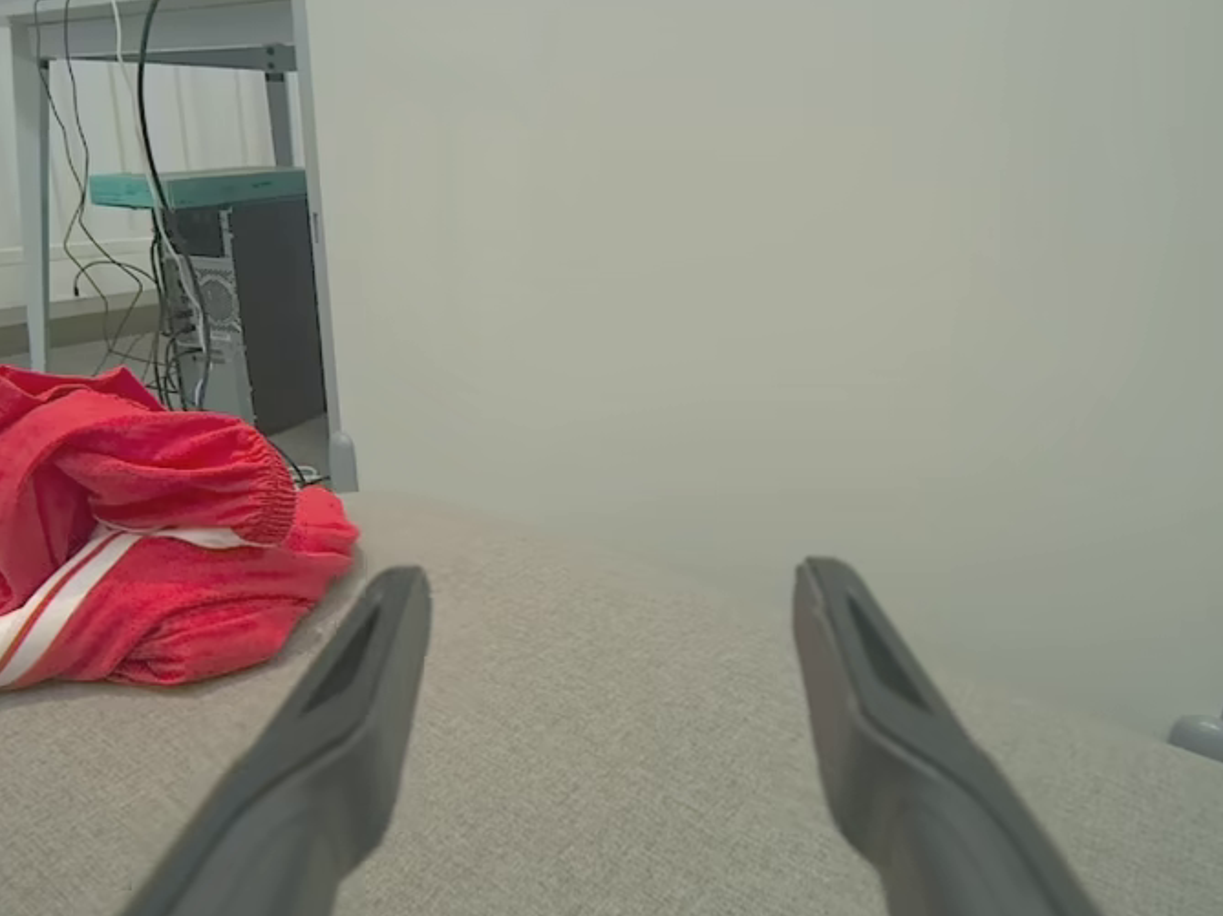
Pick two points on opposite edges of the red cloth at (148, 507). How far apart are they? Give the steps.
True span ≈ 12.3 cm
Edge pixels: (74, 679), (189, 414)
Span in the image = √((189 − 74)² + (679 − 414)²) = 289 px
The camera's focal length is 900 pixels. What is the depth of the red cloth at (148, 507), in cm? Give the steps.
Depth = focal length × true span ÷ span in the image = 900 × 12.3 ÷ 289 = 38.3 cm
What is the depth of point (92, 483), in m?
0.366
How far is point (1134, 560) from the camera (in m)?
0.613
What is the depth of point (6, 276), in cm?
235.1
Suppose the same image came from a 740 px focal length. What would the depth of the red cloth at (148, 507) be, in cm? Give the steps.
Depth = focal length × true span ÷ span in the image = 740 × 12.3 ÷ 289 = 31.5 cm
